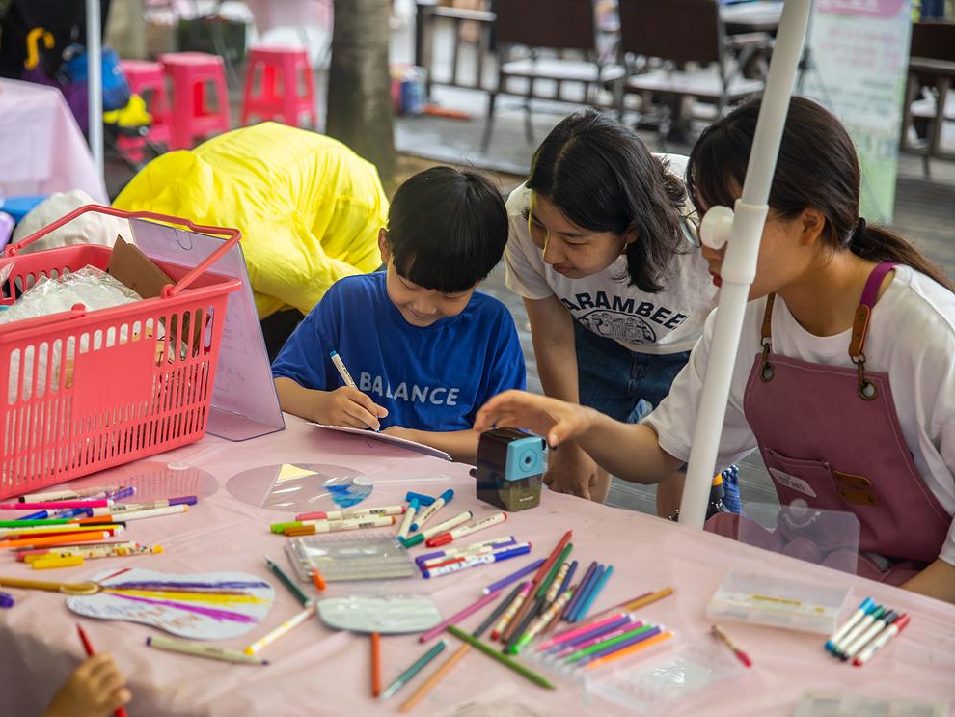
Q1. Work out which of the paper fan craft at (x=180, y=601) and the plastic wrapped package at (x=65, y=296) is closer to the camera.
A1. The paper fan craft.

